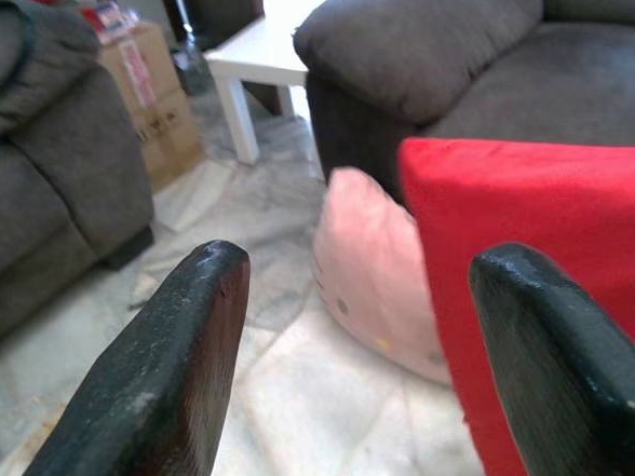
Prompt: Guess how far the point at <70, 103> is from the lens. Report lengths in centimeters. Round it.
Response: approx. 84 centimeters

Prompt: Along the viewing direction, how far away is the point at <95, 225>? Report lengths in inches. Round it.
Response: approx. 37 inches

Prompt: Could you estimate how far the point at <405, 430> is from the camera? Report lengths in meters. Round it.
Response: approx. 0.76 meters

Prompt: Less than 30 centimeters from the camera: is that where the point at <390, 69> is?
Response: no

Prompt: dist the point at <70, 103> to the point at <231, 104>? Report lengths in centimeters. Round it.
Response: approx. 44 centimeters

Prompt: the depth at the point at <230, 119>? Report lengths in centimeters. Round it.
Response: approx. 124 centimeters

